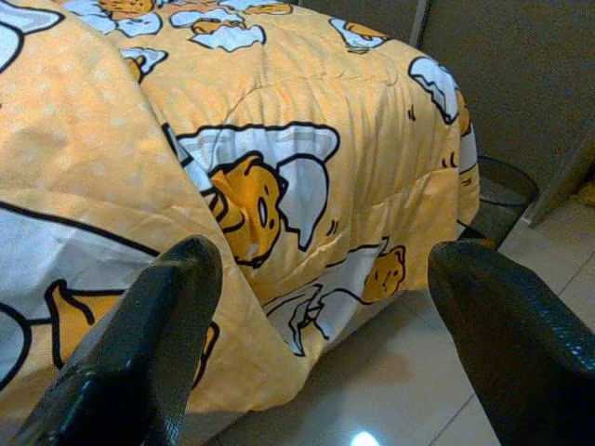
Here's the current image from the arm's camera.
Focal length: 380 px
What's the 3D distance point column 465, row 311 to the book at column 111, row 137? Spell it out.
Not in frame

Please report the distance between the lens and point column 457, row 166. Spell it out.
Sixty-one centimetres

